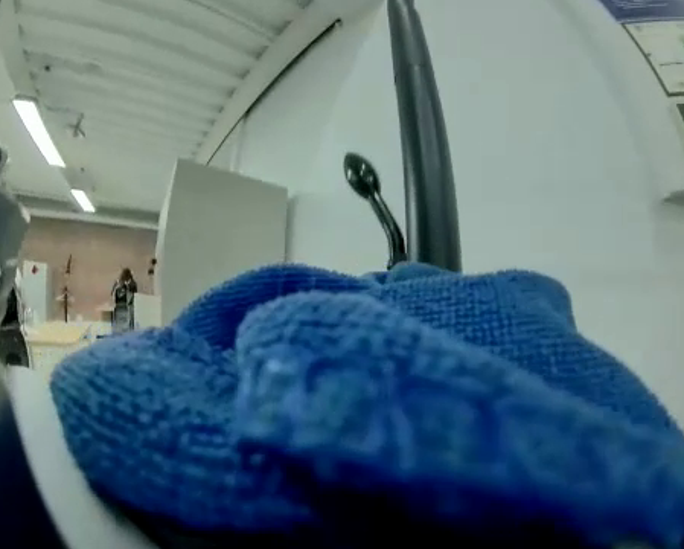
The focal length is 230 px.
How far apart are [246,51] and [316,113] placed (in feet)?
2.990

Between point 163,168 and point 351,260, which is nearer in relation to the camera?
point 351,260

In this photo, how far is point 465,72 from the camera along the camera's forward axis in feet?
1.346

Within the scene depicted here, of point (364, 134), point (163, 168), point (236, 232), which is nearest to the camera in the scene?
point (364, 134)

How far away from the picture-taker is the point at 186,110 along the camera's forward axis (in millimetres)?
1505

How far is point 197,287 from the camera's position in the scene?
65.5 centimetres

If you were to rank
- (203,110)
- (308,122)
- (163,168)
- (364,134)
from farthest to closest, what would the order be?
1. (163,168)
2. (203,110)
3. (308,122)
4. (364,134)

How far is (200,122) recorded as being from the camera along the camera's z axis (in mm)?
1697

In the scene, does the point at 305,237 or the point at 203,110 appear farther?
the point at 203,110

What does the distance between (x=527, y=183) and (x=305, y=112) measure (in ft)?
3.085

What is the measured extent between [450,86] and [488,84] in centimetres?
10.3

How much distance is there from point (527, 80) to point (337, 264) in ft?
2.300

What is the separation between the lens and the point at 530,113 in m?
0.323

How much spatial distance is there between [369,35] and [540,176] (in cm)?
84.6

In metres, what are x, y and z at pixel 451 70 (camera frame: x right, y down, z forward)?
(0.287, -0.539, 0.435)

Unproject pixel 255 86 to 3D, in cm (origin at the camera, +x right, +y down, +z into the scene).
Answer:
(-60.9, -123.8, 120.7)

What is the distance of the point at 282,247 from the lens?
2.833ft

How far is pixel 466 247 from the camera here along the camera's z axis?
1.472ft

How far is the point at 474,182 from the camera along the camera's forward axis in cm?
43.0

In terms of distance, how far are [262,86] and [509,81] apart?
143.0 centimetres

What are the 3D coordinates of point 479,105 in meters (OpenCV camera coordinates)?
(0.320, -0.392, 0.402)

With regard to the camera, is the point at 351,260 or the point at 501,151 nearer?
the point at 501,151

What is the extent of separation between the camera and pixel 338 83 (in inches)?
28.93
